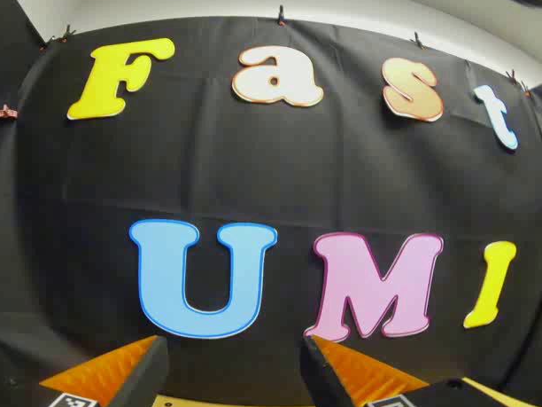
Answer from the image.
Depth estimate for the point at (x=450, y=246), please.
~0.647 m
Estimate the distance between the camera and the black cloth booth wall seen at (x=237, y=179).
~0.653 m
What distance is there between the point at (x=199, y=98) and the black cloth booth wall seen at (x=237, y=179)?
~0.275 m
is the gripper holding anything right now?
no, its jaws are open with nothing between them.
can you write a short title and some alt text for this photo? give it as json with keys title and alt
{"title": "fast umi letters on a dark backdrop", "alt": "colourful cutout letters spelling fast umi on a black cloth, seen from a gripper camera"}
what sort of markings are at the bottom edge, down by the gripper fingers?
there are black and white square-patterned markers, partly cut off by the edge of the photo.
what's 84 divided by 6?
84 divided by 6 is 14.
